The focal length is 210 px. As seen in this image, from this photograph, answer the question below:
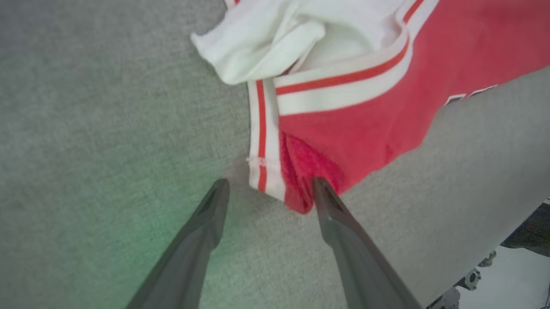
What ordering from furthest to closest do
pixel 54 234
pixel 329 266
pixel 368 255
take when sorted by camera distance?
pixel 329 266 > pixel 54 234 > pixel 368 255

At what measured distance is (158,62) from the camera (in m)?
0.12

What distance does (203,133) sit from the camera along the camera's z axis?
0.12 metres

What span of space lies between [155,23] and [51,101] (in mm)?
69

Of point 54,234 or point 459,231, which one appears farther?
point 459,231

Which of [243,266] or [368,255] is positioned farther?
[243,266]

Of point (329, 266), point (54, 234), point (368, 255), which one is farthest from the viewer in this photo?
point (329, 266)

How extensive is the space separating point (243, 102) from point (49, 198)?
0.11 m

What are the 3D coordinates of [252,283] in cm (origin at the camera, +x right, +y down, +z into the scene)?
(-1.3, 8.4, 12.7)

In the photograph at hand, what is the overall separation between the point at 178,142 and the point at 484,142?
0.823ft

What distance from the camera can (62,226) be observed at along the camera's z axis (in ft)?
0.34

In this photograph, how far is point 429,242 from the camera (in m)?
0.17

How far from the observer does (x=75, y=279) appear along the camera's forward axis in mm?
103

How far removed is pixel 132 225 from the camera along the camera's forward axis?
11.0 cm

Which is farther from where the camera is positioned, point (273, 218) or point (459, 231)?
point (459, 231)

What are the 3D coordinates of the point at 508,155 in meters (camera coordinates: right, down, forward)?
(0.230, 0.008, 0.194)

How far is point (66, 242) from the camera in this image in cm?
10.3

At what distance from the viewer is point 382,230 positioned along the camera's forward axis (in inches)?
5.99

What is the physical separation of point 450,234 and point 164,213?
22.7 cm

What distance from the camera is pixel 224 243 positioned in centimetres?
12.2

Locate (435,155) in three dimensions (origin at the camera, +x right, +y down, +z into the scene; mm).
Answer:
(128, 7, 163)

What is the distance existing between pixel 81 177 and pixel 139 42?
0.08 metres

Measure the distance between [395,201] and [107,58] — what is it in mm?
205
